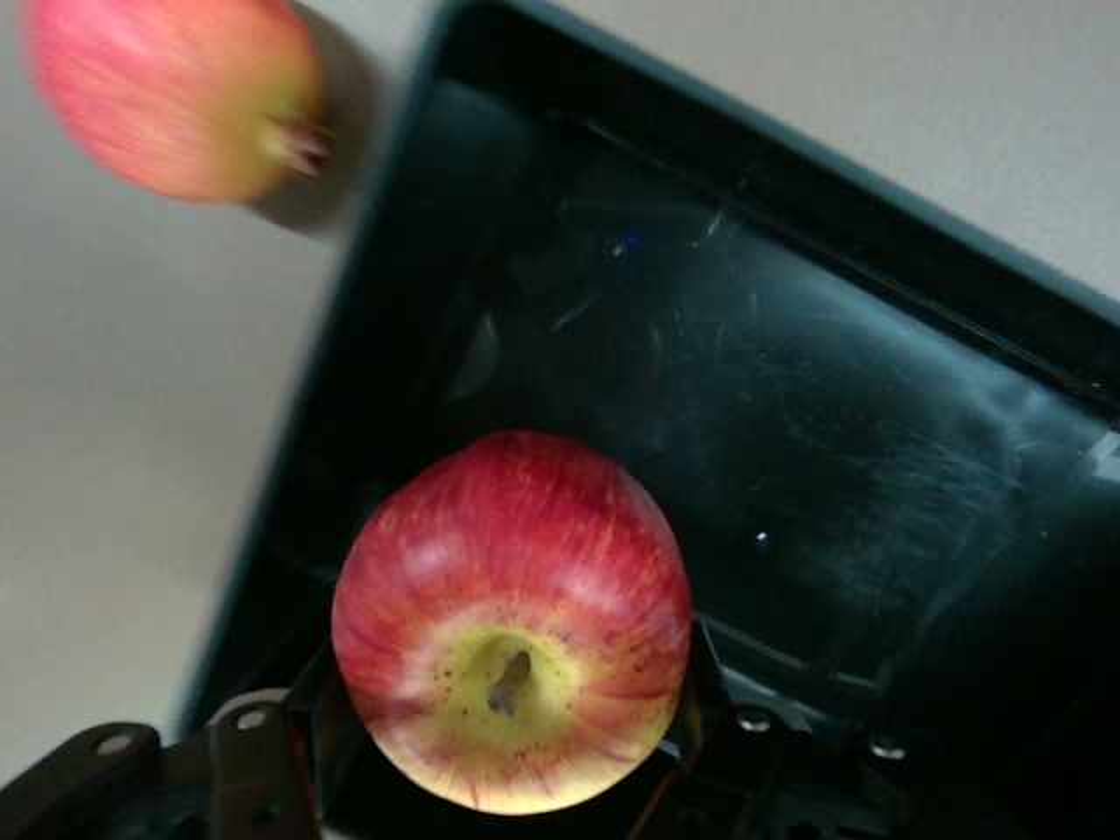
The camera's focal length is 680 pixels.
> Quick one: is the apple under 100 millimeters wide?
yes
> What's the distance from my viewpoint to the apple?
119 millimeters
